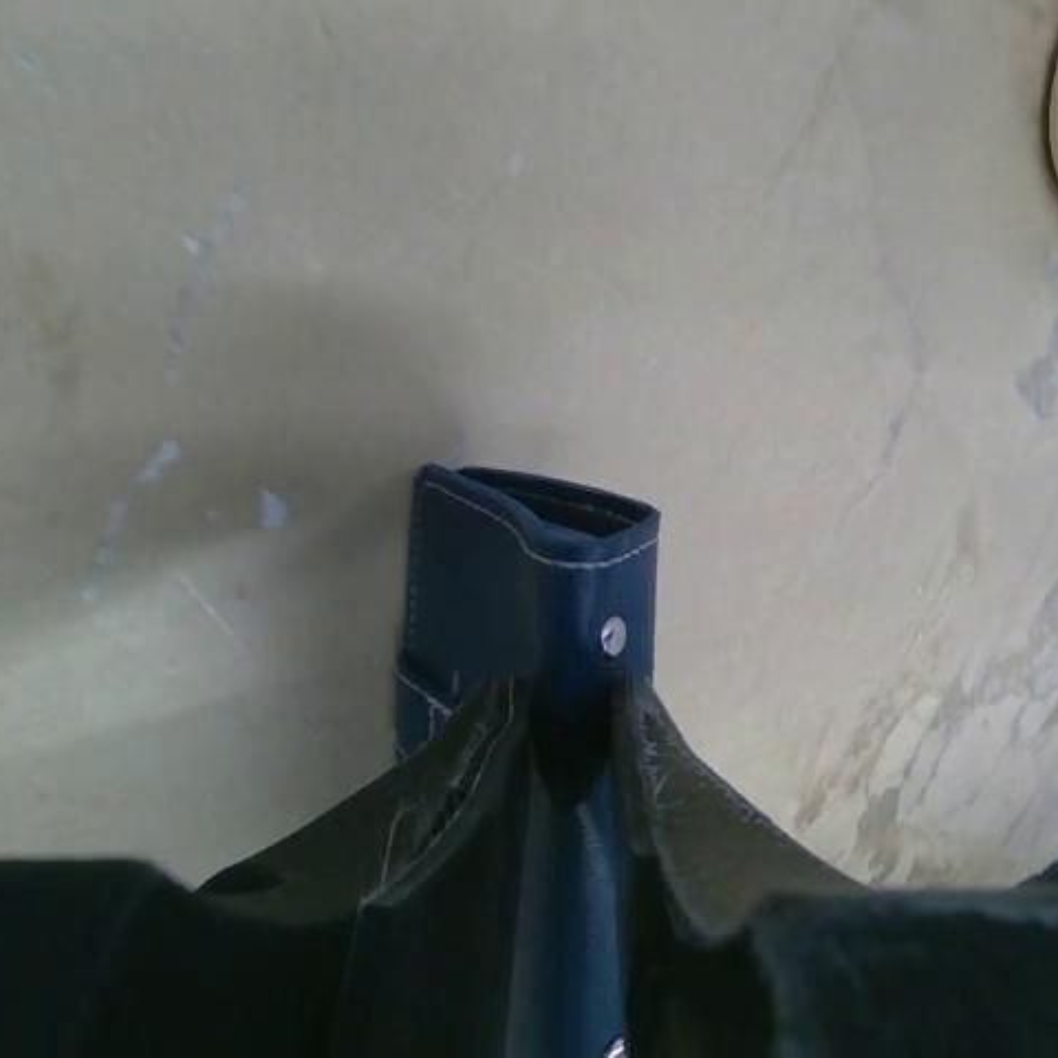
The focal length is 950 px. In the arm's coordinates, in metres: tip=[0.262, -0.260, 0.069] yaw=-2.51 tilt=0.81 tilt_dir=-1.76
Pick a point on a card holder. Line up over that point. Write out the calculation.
Card holder: at (516, 578)
Going straight down, the gripper lands at: (449, 619)
Gap right in the picture ≈ -0.007 m (measured parallel to the ground, though from here the point appears right of the landing spot)
Gap up in the picture ≈ 0.020 m
Picture right, in the arm's axes = (cos(yaw), sin(yaw)) = (cos(-2.51), sin(-2.51)) = (-0.807, -0.590)
Picture up, in the arm's axes = (-sin(yaw), cos(yaw)) = (0.590, -0.807)
Move = gap right * picture right + gap up * picture up = -0.007 * (-0.807, -0.590) + 0.020 * (0.590, -0.807) = (0.017, -0.012) m
New position = tip + move = (0.262, -0.260) + (0.017, -0.012) = (0.279, -0.272) m
Length of the move = sqrt(0.017^2 + (-0.012)^2) = 0.021 m
Lined up before moving (within 0.02 m)? 0.021 >= 0.02, so no
